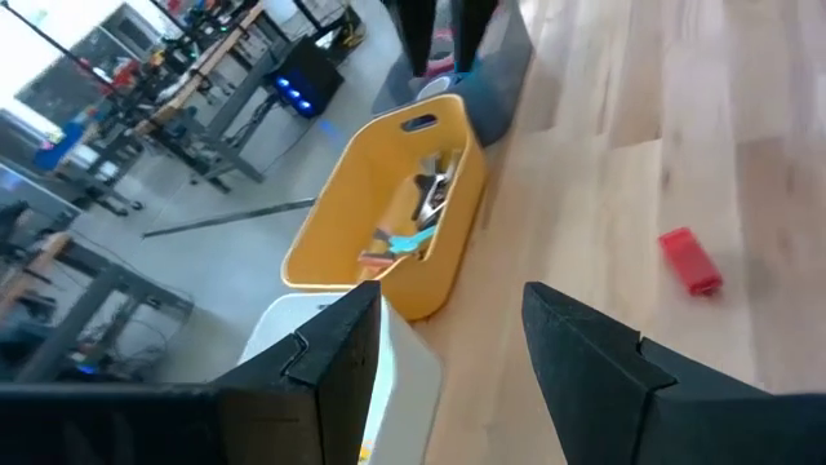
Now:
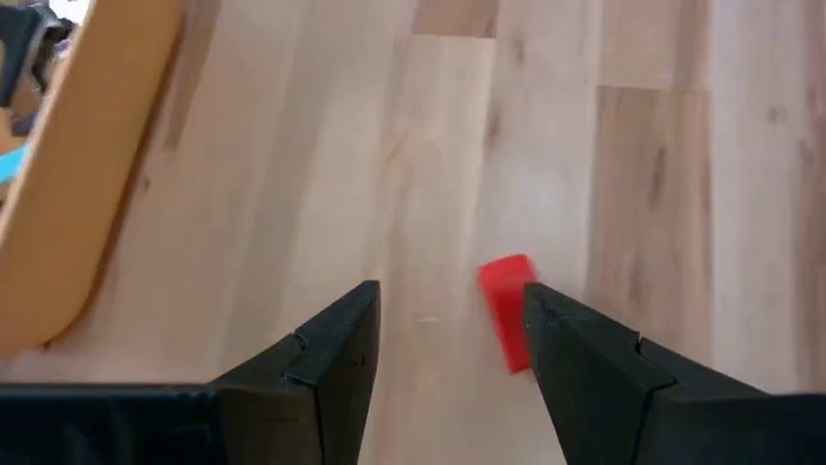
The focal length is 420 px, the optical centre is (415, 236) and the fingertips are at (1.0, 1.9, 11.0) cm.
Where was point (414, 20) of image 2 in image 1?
[609, 142]
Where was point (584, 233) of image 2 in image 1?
[736, 220]
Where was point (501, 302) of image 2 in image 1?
[672, 250]
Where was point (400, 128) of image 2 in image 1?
[606, 194]
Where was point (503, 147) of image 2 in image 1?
[674, 188]
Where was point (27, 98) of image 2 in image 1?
[425, 214]
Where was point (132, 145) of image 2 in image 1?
[468, 226]
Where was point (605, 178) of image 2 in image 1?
[749, 189]
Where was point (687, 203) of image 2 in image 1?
[818, 189]
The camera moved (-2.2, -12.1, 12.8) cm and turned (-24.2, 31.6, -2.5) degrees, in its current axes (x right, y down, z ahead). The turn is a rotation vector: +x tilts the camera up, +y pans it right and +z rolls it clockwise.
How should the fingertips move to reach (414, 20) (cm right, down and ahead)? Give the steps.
In image 1: (609, 142)
Lens distortion: small
With the camera's turn undone = (609, 142) rotated by (24.2, -31.6, 2.5) degrees = (383, -55)
Disparity in y = -55 − 20 = -75 px
Pixels from centre = -55 − 236 = -291 px
Depth = (focal length × move down − pixels from centre × move ahead) / disparity = (420 × (-12.1) − (-291) × 12.8) / (-75) = (-5082 − (-3724.8)) / (-75) = -1357.2 / (-75) = 18.1 cm
Right of the camera = (x − centre x) × depth / focal length = (414 − 415) × 18.1 / 420 = 0.0 cm
Down from the camera = (y − centre y) × depth / focal length = (20 − 236) × 18.1 / 420 = -9.3 cm
Offset = (right, down, depth) − fingertips = (0.0, -9.3, 18.1) − (1.0, 1.9, 11.0) = (-1.0, -11.2, 7.1) cm
Is that point where the fingertips would close? no
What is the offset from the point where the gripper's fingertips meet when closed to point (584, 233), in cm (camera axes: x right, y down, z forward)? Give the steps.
In image 1: (736, 220)
Lens distortion: small
With the camera's turn undone = (736, 220) rotated by (24.2, -31.6, 2.5) degrees = (473, 57)
Disparity in y = 57 − 233 = -176 px
Pixels from centre = 57 − 236 = -179 px
Depth = (focal length × move down − pixels from centre × move ahead) / disparity = (420 × (-12.1) − (-179) × 12.8) / (-176) = (-5082 − (-2291.2)) / (-176) = -2790.8 / (-176) = 15.9 cm
Right of the camera = (x − centre x) × depth / focal length = (584 − 415) × 15.9 / 420 = 6.4 cm
Down from the camera = (y − centre y) × depth / focal length = (233 − 236) × 15.9 / 420 = -0.1 cm
Offset = (right, down, depth) − fingertips = (6.4, -0.1, 15.9) − (1.0, 1.9, 11.0) = (5.4, -2.0, 4.9) cm
Is that point where the fingertips would close? no
